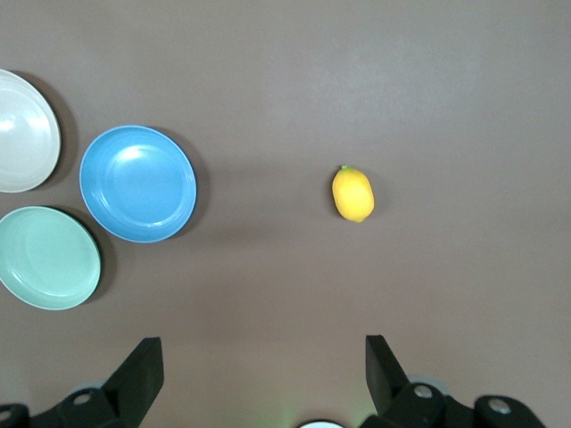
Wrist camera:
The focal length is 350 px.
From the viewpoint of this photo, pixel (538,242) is 59 cm away.
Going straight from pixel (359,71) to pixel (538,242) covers 42 cm.
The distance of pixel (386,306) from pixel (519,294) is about 24 cm.
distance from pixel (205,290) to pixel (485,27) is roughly 63 cm
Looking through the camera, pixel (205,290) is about 65 cm away.
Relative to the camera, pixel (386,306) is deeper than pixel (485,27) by 12 cm.
